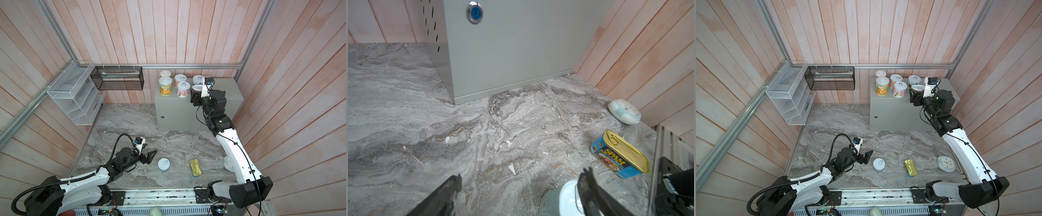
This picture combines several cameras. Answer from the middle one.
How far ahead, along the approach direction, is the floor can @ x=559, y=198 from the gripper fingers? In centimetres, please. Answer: The floor can @ x=559, y=198 is 3.1 cm ahead.
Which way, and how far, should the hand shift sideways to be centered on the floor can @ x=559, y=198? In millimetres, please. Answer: For the floor can @ x=559, y=198: 56 mm right.
